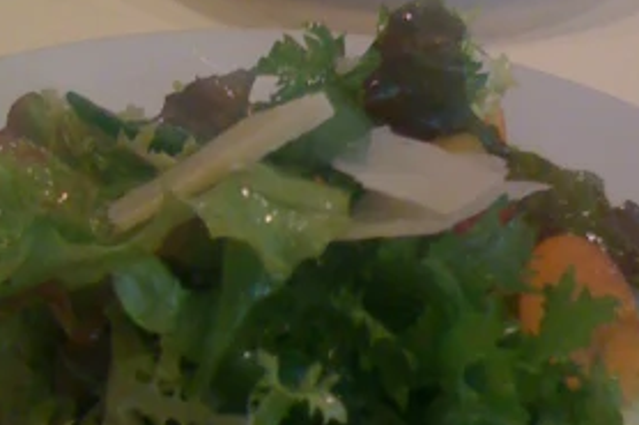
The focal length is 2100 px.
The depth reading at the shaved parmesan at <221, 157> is 0.431 m.
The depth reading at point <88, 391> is 0.442 m.
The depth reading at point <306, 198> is 0.427 m.
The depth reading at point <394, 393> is 0.427 m.
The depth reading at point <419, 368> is 0.424 m.
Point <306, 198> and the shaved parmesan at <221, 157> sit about 0.020 m from each other.
